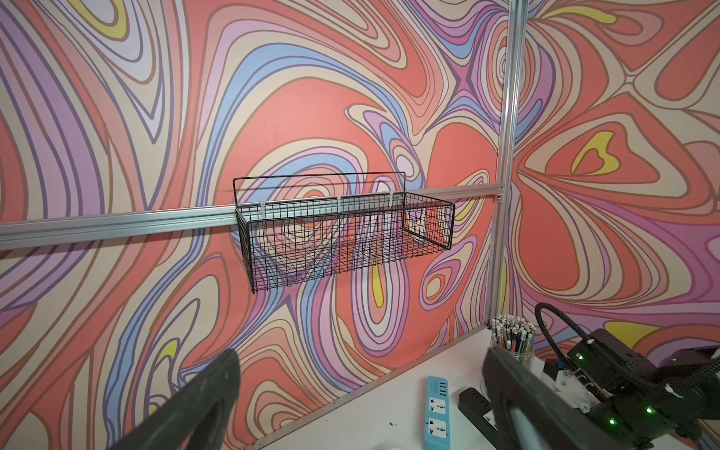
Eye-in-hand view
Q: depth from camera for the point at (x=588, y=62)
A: 612 mm
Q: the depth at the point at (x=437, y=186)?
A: 715 mm
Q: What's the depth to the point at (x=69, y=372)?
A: 374 mm
